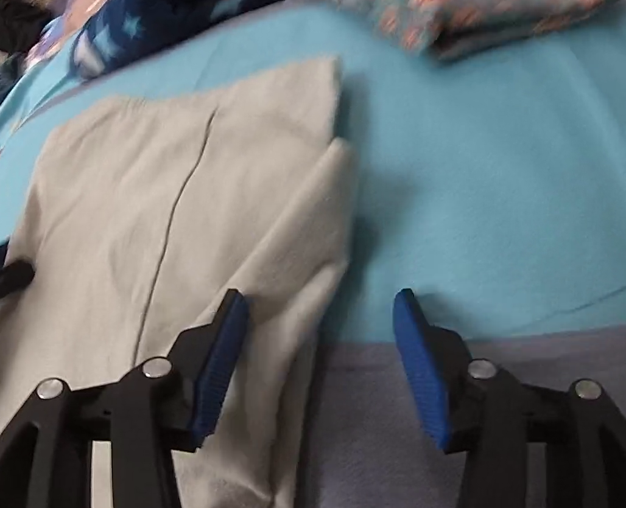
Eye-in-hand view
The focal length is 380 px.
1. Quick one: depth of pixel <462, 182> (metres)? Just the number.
0.139
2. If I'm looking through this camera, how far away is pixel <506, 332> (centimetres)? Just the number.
10.9
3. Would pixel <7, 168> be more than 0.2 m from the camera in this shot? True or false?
True
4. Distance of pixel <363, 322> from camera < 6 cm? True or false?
False
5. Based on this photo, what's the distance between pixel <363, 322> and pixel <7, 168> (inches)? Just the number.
16.5
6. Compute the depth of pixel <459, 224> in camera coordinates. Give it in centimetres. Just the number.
13.1
